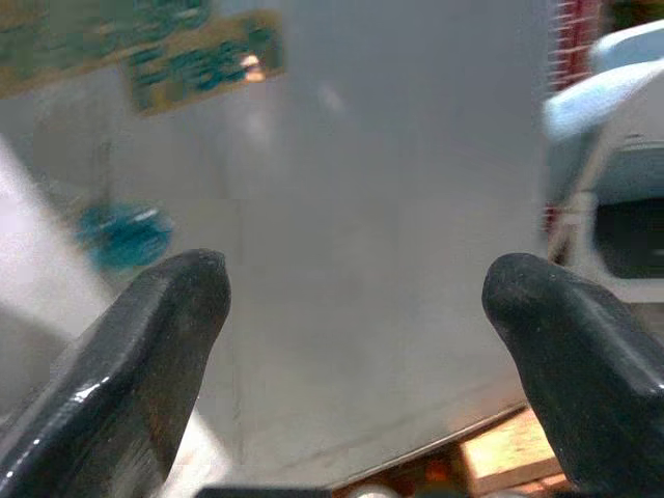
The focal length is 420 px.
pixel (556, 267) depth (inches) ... 3.3
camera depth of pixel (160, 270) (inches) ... 3.2
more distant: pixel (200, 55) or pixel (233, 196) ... pixel (233, 196)
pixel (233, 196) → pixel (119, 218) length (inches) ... 3.7
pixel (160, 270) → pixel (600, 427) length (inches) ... 3.1
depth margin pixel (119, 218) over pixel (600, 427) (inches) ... 11.0
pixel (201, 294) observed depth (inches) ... 3.4
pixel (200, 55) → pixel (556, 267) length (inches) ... 11.7
